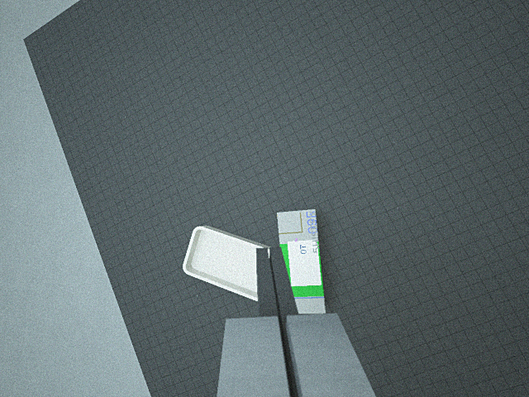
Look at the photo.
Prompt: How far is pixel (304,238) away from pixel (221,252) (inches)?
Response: 4.3 inches

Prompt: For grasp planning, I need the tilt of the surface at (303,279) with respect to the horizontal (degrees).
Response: 0°

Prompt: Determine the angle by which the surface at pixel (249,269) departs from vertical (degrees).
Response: 90°

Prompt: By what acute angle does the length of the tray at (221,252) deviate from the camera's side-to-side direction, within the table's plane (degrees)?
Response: 17°

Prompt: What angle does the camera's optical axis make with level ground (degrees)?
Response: 79°

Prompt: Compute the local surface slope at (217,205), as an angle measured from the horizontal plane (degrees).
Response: 0°

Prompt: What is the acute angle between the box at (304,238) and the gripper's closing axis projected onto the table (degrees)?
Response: 87°

